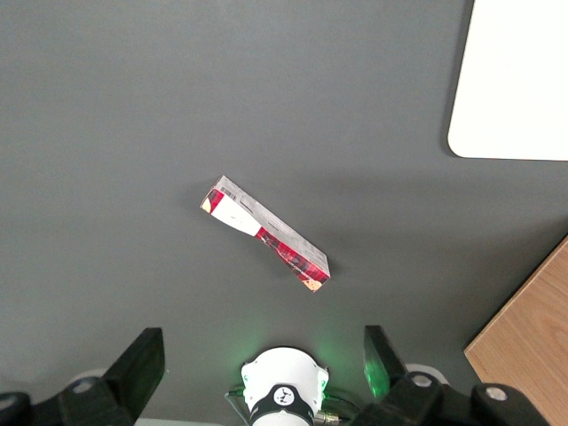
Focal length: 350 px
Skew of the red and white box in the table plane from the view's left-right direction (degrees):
40
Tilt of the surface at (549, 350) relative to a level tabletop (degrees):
89
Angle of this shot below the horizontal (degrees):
67
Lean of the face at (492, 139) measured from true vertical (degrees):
90
